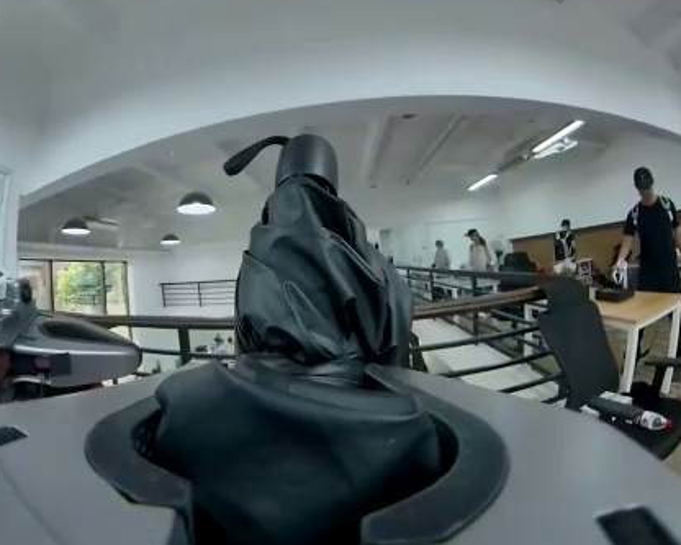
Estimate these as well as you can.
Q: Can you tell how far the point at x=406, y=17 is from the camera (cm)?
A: About 119.2 cm.
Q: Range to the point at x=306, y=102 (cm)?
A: About 120.1 cm.
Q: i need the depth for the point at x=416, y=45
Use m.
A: About 1.206 m.
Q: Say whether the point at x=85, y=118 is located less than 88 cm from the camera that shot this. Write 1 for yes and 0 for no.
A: 0
